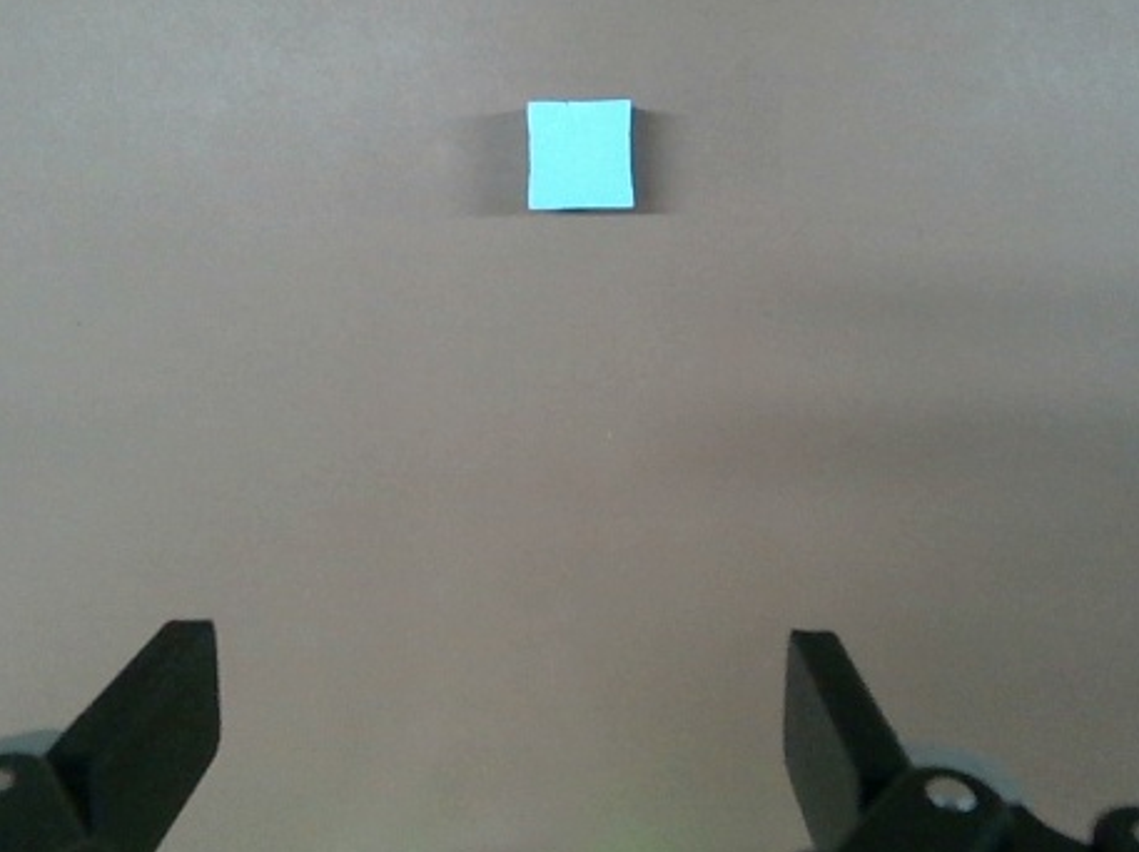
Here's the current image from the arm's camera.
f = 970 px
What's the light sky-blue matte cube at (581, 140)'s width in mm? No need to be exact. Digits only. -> 56
